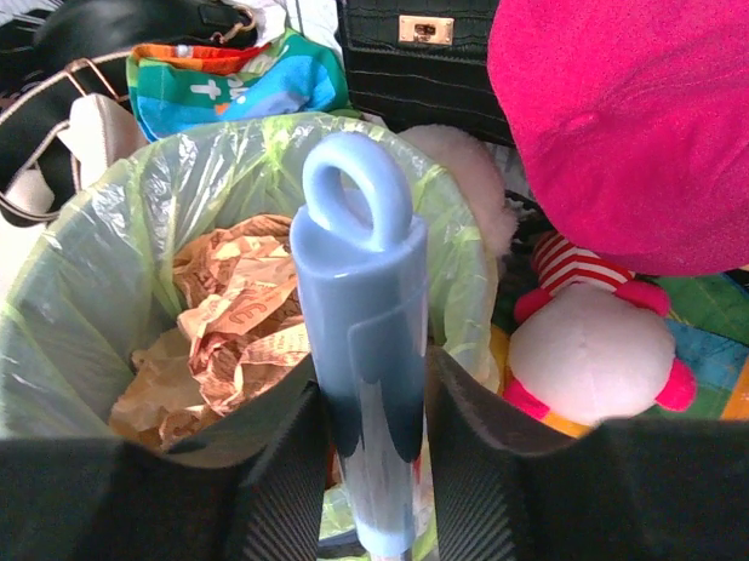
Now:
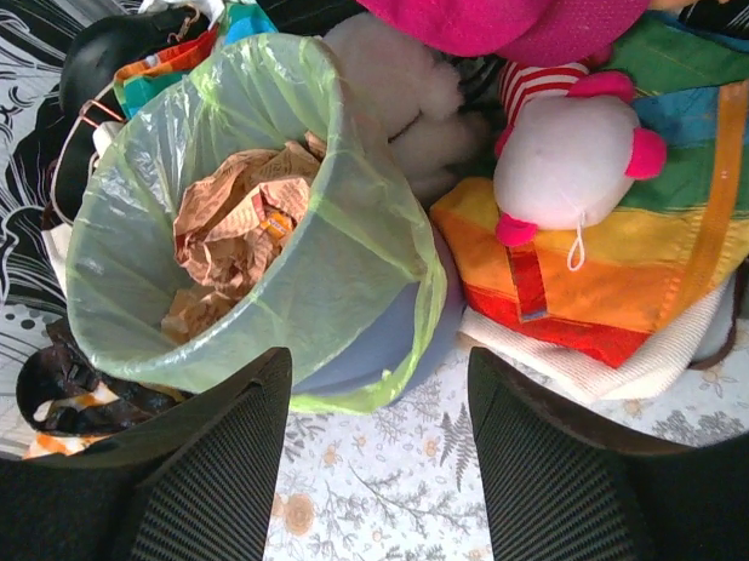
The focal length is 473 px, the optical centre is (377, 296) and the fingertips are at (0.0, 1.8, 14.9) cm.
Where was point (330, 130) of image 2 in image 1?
[468, 310]
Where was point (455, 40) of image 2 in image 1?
[576, 227]
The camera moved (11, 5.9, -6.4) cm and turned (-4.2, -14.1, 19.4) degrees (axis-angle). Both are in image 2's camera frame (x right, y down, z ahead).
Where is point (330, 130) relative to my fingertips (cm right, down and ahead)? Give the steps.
In image 1: (468, 310)
Lens distortion: small
Corrected for the turn = (468, 310) rotated by (4.2, 14.1, -19.4) degrees = (589, 221)
Shift in x = 589 - 330 = 259 px
Pixels from centre = 589 - 377 = 212 px
Depth = (focal length * move right - pixels from centre * move ahead) / shift = (473 * 11 - 212 * (-6.4)) / 259 = (5203 - (-1356.8)) / 259 = 6559.8 / 259 = 25.3 cm
Right of the camera = (x - centre x) * depth / focal length = (330 - 377) * 25.3 / 473 = -2.5 cm
Down from the camera = (y - centre y) * depth / focal length = (130 - 296) * 25.3 / 473 = -8.9 cm
From the fingertips = (right, down, depth) - fingertips = (-2.5, -8.9, 25.3) - (0.0, 1.8, 14.9) = (-2.5, -10.7, 10.4) cm
Would the fingertips close on that exact spot? no
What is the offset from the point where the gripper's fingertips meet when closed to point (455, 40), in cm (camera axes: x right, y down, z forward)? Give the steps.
In image 1: (576, 227)
Lens distortion: small
Corrected for the turn = (576, 227) rotated by (4.2, 14.1, -19.4) degrees = (687, 84)
Shift in x = 687 - 455 = 232 px
Pixels from centre = 687 - 377 = 310 px
Depth = (focal length * move right - pixels from centre * move ahead) / shift = (473 * 11 - 310 * (-6.4)) / 232 = (5203 - (-1984)) / 232 = 7187 / 232 = 31.0 cm
Right of the camera ~ 5.1 cm
Down from the camera ~ -17.0 cm
From the fingertips = (right, down, depth) - fingertips = (5.1, -17.0, 31.0) - (0.0, 1.8, 14.9) = (5.1, -18.8, 16.1) cm
Would the fingertips close on that exact spot? no
